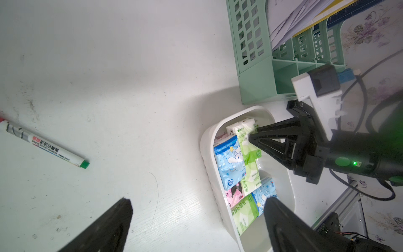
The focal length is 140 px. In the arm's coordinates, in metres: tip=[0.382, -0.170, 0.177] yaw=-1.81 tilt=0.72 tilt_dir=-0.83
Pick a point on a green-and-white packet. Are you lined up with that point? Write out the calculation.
Green-and-white packet: at (242, 128)
Going straight down, the gripper lands at: (156, 165)
Offset right in the picture ≈ 0.136 m
Offset up in the picture ≈ 0.060 m
Picture right, in the arm's axes = (cos(yaw), sin(yaw)) = (cos(-1.81), sin(-1.81)) = (-0.237, -0.972)
Picture up, in the arm's axes = (-sin(yaw), cos(yaw)) = (0.972, -0.237)
Move = offset right * picture right + offset up * picture up = 0.136 * (-0.237, -0.972) + 0.060 * (0.972, -0.237) = (0.026, -0.146) m
Target = tip + move = (0.382, -0.170) + (0.026, -0.146) = (0.408, -0.316) m
Length of the move = sqrt(0.026^2 + (-0.146)^2) = 0.148 m
Lined up (within 0.02 m)? 0.148 >= 0.02, so no
